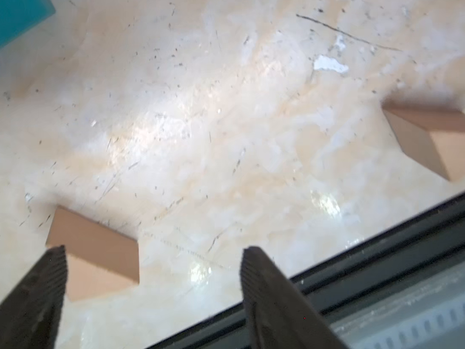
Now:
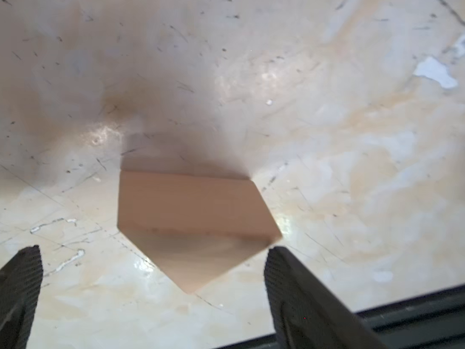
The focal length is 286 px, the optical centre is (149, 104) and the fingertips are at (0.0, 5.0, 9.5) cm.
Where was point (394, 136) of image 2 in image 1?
[317, 113]
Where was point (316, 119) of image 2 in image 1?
[256, 115]
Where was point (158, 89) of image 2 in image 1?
[142, 120]
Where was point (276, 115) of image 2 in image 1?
[227, 118]
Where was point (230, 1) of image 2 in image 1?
[174, 56]
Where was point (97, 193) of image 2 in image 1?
[118, 199]
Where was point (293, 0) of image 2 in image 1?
[214, 45]
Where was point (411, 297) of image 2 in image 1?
[383, 231]
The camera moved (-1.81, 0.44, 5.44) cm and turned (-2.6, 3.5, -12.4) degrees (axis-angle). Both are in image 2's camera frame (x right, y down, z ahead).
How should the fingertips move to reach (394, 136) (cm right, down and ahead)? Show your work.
Same point in image 1: (317, 113)
Lens distortion: small
Corrected for the turn = (317, 113) rotated by (2.6, -3.5, 12.4) degrees = (290, 133)
Disparity in x = 290 - 394 = -104 px
Pixels from centre = 290 - 149 = 141 px
Depth = (focal length * move right - pixels from centre * move ahead) / disparity = (286 * (-1.81) - 141 * 5.44) / (-104) = (-517.66 - 767.04) / (-104) = -1284.7 / (-104) = 12.4 cm
Right of the camera = (x - centre x) * depth / focal length = (394 - 149) * 12.4 / 286 = 10.6 cm
Down from the camera = (y - centre y) * depth / focal length = (136 - 104) * 12.4 / 286 = 1.4 cm
Offset = (right, down, depth) - fingertips = (10.6, 1.4, 12.4) - (0.0, 5.0, 9.5) = (10.6, -3.6, 2.9) cm
If I closed now, would that point be between the fingertips? no
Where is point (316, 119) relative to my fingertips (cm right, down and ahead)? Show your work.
Same point in image 1: (256, 115)
Lens distortion: small
Corrected for the turn = (256, 115) rotated by (2.6, -3.5, 12.4) degrees = (233, 122)
Disparity in x = 233 - 316 = -83 px
Pixels from centre = 233 - 149 = 84 px
Depth = (focal length * move right - pixels from centre * move ahead) / disparity = (286 * (-1.81) - 84 * 5.44) / (-83) = (-517.66 - 456.96) / (-83) = -974.62 / (-83) = 11.7 cm
Right of the camera = (x - centre x) * depth / focal length = (316 - 149) * 11.7 / 286 = 6.8 cm
Down from the camera = (y - centre y) * depth / focal length = (119 - 104) * 11.7 / 286 = 0.6 cm
Offset = (right, down, depth) - fingertips = (6.8, 0.6, 11.7) - (0.0, 5.0, 9.5) = (6.8, -4.4, 2.2) cm
If I closed now, would that point be between the fingertips? no
